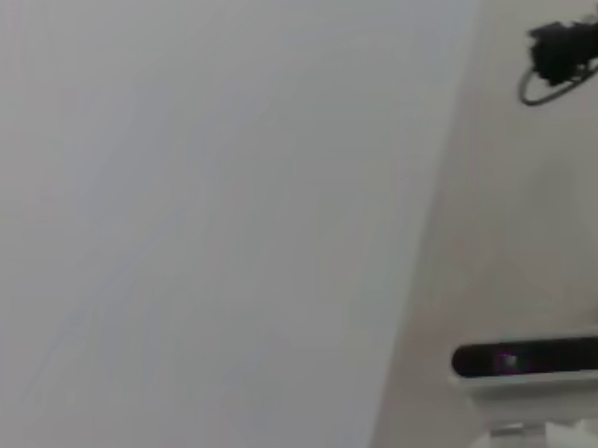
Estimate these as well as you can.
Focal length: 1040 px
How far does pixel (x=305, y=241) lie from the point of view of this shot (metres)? About 0.894 m.
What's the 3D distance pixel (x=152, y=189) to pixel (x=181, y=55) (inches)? About 4.5 in.
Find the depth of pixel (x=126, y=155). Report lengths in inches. About 35.0 in.
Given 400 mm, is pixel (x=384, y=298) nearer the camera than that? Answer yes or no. No.
